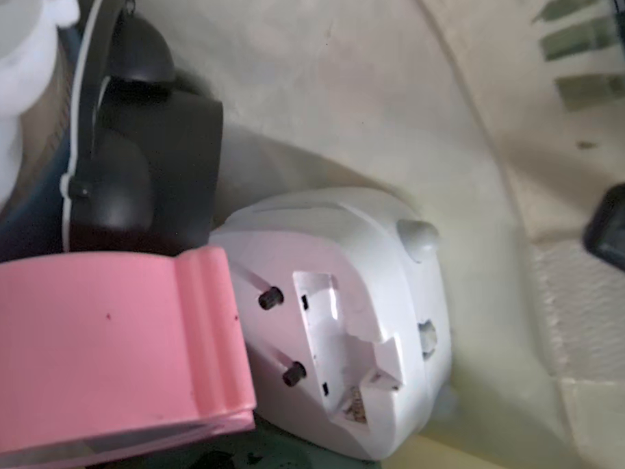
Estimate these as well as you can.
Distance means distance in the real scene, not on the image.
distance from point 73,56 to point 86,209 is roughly 0.039 meters
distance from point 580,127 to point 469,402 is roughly 0.092 meters
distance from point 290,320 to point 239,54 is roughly 0.087 meters
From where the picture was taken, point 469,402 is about 0.173 meters away.
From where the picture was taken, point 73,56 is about 0.116 meters away.
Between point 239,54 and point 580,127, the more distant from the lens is point 239,54.
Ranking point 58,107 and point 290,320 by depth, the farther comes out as point 290,320.
